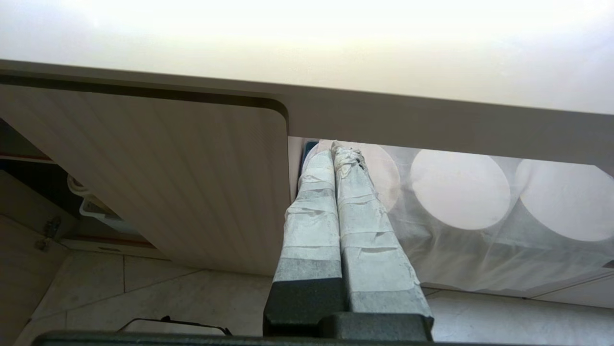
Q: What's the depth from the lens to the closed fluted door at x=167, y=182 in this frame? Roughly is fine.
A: About 526 millimeters.
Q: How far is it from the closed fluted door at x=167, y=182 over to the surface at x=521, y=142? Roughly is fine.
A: About 527 millimeters.
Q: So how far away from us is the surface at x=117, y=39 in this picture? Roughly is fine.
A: About 344 millimeters.
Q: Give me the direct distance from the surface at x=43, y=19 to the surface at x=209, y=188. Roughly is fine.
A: About 303 millimeters.
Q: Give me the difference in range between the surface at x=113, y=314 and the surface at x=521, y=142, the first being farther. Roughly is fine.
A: About 647 millimeters.
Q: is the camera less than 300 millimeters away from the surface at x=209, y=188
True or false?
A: False.
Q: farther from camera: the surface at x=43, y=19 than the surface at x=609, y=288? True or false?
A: False.
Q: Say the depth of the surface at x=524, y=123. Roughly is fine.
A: About 331 millimeters.
